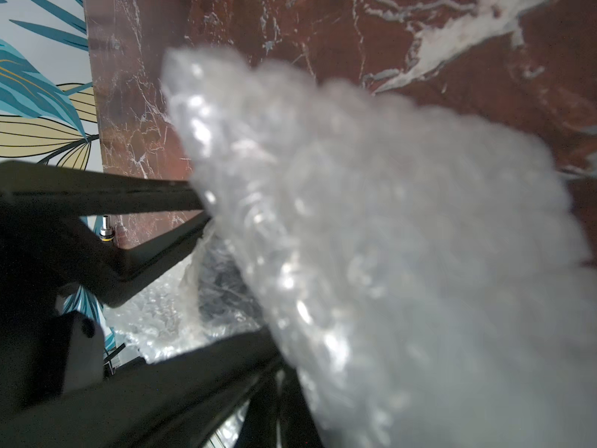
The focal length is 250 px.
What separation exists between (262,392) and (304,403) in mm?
13

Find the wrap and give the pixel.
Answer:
(388, 232)

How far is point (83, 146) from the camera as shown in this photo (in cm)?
47.0

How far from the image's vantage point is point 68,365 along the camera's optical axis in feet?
0.262

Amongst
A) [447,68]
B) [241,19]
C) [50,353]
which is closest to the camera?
[50,353]

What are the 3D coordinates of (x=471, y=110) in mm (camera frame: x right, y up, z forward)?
(68, 42, 107)

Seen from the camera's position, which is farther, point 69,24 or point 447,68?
point 69,24

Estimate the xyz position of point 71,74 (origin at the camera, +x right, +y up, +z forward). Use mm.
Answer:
(-421, 258, 424)

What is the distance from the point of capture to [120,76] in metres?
0.321

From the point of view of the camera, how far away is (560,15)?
8.8 cm

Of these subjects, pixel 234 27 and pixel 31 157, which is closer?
pixel 234 27

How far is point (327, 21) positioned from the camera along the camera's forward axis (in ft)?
0.440

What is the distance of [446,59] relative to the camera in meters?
0.108

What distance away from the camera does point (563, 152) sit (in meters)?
0.094

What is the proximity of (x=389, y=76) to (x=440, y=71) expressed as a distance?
0.069 feet

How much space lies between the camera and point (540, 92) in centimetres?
9.5

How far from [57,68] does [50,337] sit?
0.556m

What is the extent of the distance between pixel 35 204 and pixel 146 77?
0.894ft
